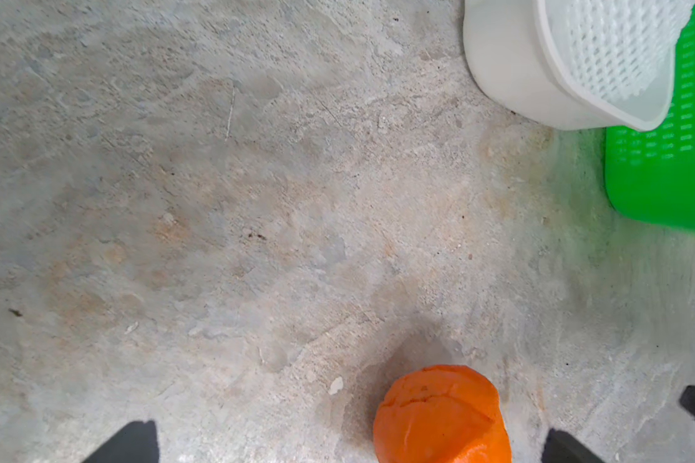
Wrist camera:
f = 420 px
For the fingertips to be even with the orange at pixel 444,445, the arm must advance 2.2 inches.
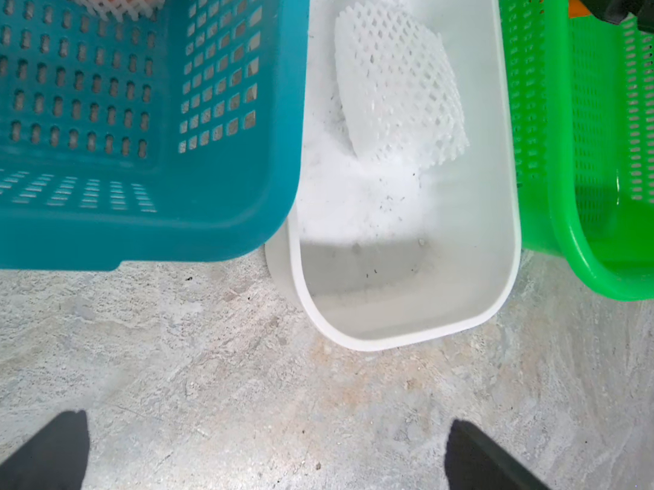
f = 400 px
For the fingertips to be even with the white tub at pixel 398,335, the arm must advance 3.8 inches.
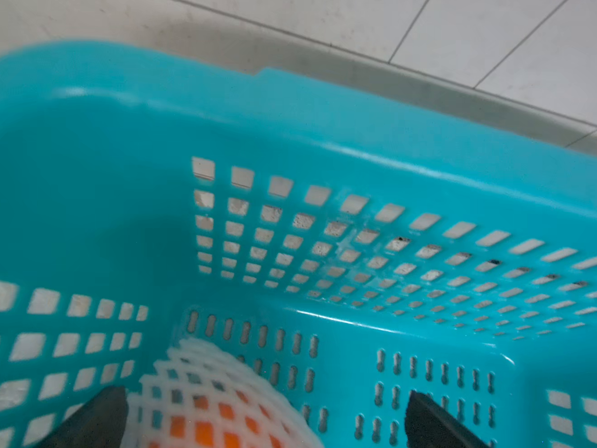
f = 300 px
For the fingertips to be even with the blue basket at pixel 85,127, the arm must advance 0.3 inches.
